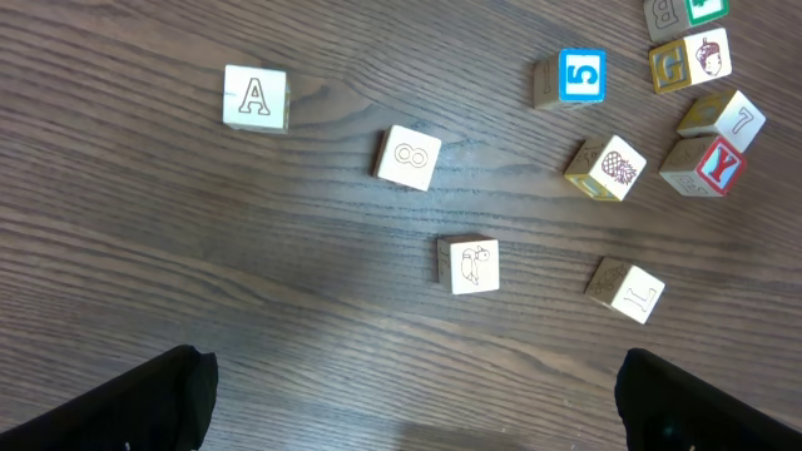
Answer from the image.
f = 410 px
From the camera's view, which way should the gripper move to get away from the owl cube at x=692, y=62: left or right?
left
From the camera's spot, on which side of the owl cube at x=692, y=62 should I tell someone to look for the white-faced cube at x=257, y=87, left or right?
left
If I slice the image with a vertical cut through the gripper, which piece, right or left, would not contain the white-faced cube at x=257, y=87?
right
